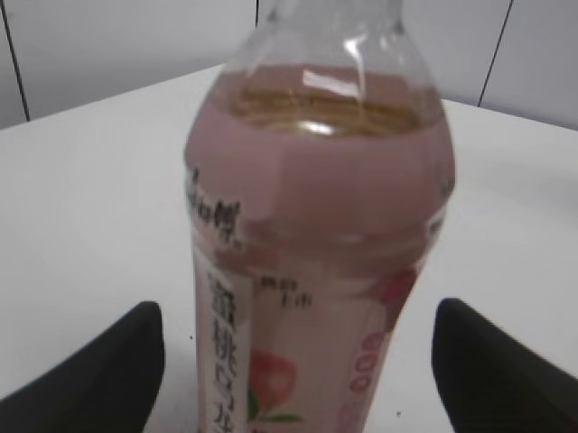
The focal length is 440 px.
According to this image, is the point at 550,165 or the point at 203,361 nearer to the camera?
the point at 203,361

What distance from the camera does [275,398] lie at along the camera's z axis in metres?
0.107

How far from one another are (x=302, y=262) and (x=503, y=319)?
9.26 inches

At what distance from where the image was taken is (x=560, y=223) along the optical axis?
371 millimetres

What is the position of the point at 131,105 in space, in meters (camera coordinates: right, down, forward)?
(-0.179, -0.110, 0.508)

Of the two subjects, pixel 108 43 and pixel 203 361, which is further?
pixel 108 43

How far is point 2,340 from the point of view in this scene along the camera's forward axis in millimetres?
227

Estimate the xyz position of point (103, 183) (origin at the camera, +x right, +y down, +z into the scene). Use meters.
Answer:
(-0.151, -0.015, 0.362)

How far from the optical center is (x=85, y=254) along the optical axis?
28.8 cm

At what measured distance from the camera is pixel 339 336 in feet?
0.312

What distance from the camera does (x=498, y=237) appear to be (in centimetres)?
34.5

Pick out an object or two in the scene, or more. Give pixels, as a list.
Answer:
- bottle [316,225]

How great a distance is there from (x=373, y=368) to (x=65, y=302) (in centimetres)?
20.6

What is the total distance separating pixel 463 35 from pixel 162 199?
46.3 centimetres

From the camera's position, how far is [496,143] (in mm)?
498

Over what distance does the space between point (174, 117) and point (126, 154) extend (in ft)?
0.321

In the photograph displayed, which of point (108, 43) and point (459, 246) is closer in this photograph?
point (459, 246)

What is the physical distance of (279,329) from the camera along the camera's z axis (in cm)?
9.4
